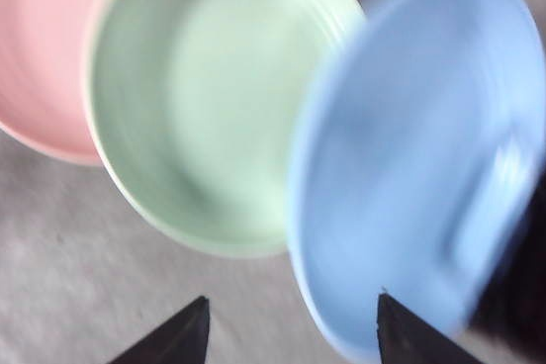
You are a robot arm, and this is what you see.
Measured horizontally, which side edge of the photo is a shorter distance from the blue plate at pixel (432, 155): right or left? Return JSON.
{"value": "right"}
If something struck the pink plate at pixel (26, 56) on its left as seen in the photo, would the pink plate at pixel (26, 56) move toward the middle or the edge of the frame? Return JSON.
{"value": "the middle"}
If the image were mirrored left to right before planning, on which side, left or right, would the blue plate at pixel (432, 155) appear? Return JSON.
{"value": "left"}
